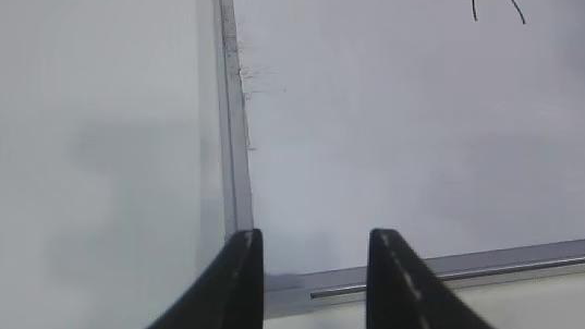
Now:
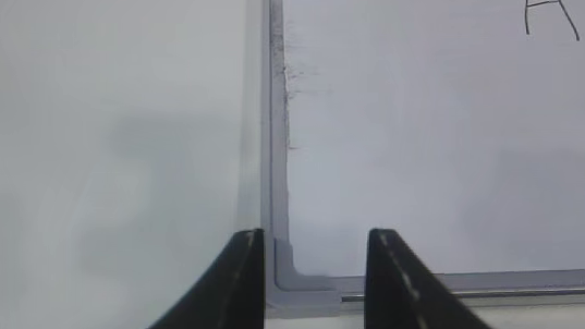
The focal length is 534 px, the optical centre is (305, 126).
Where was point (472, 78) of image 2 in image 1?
[425, 67]
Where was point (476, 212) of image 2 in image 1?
[437, 198]
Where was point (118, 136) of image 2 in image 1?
[72, 150]
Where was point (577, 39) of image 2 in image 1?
[524, 23]
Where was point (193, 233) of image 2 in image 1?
[156, 243]
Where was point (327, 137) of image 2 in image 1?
[287, 136]
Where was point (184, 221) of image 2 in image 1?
[147, 232]
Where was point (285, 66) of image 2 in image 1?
[241, 68]
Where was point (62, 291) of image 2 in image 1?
[23, 314]
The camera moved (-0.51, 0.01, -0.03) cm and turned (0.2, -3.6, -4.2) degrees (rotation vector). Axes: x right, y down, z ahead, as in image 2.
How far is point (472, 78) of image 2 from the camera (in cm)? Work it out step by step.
Same point in image 1: (425, 67)
Lens distortion: small
Corrected for the turn = (425, 67) rotated by (-0.2, 3.6, 4.2) degrees = (465, 78)
Shift in x = 465 - 472 = -7 px, too small to triangulate
Depth ≈ 43.0 cm
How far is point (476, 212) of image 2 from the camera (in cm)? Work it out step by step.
Same point in image 1: (437, 198)
Lens distortion: small
Corrected for the turn = (437, 198) rotated by (-0.2, 3.6, 4.2) degrees = (467, 212)
Shift in x = 467 - 476 = -9 px, too small to triangulate
Depth ≈ 35.4 cm
